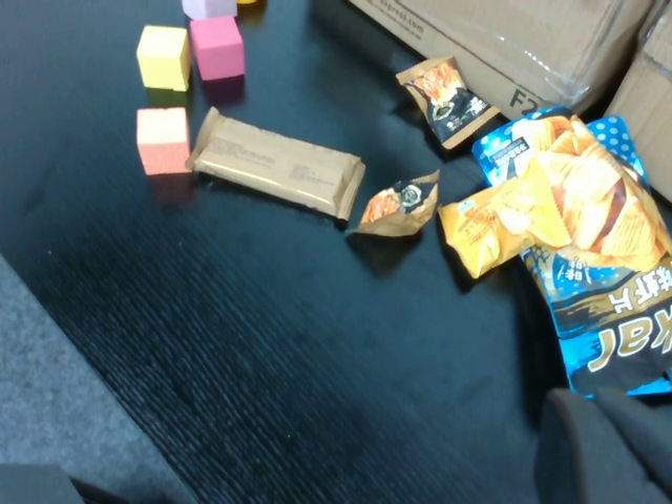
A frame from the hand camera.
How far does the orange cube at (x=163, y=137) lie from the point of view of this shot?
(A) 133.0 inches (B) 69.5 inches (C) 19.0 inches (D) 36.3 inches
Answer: (C)
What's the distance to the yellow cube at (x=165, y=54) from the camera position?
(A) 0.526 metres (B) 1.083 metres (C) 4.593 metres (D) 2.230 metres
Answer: (A)
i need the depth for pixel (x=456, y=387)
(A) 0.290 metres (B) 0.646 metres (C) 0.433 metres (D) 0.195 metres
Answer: (C)
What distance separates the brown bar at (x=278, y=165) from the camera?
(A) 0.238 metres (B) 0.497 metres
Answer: (B)
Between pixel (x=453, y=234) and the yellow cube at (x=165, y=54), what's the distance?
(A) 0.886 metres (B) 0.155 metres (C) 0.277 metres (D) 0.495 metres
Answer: (C)
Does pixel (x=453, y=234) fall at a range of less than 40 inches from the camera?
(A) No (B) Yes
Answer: (B)
